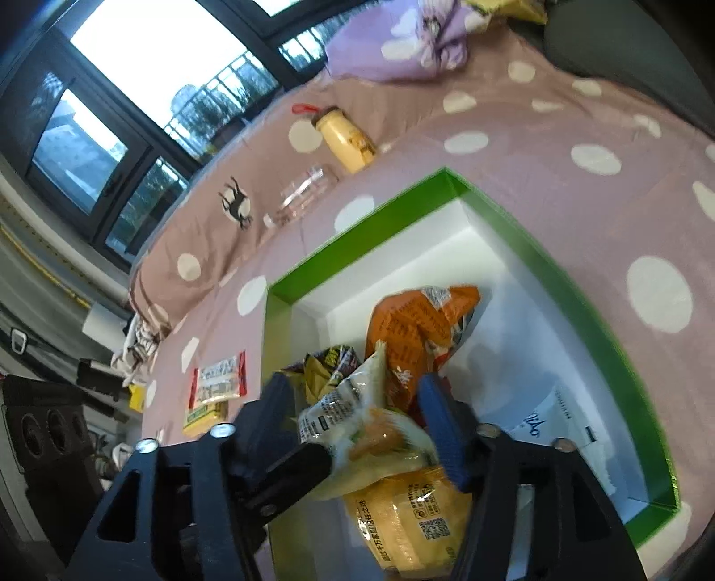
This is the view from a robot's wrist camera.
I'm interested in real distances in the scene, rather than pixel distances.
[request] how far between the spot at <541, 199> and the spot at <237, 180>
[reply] About 536 mm, straight-line.
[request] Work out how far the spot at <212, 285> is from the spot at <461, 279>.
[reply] About 584 mm apart.
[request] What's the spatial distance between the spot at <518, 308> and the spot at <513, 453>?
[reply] About 146 mm apart.
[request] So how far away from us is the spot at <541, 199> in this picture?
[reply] It's 214 mm away.
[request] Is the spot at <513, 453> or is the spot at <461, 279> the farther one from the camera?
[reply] the spot at <461, 279>
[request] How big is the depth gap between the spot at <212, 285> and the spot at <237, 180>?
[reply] 112 mm farther.
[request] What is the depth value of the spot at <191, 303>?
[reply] Roughly 621 mm.
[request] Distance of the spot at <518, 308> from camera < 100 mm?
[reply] No
